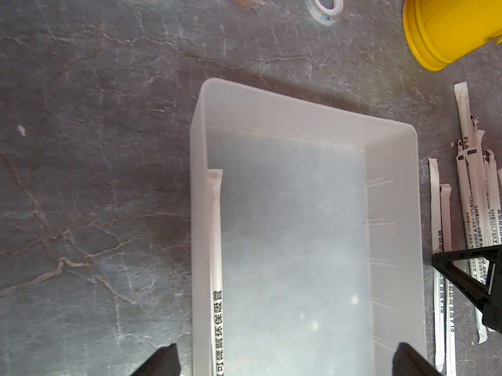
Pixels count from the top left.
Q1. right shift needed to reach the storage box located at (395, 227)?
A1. yes

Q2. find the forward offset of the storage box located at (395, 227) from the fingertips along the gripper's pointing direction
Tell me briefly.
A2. About 129 millimeters.

